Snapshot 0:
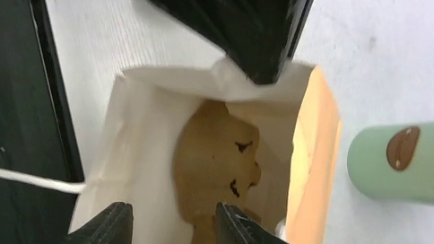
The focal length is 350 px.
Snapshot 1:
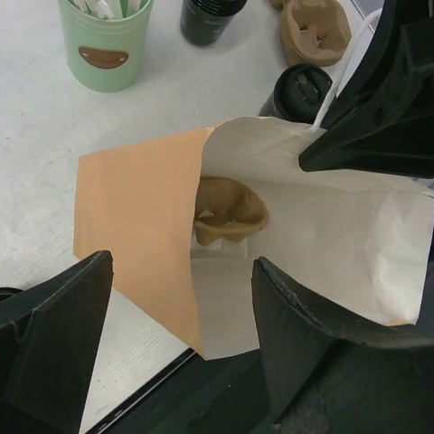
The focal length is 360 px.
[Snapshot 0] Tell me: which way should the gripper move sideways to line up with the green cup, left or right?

Right

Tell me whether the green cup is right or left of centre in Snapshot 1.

Left

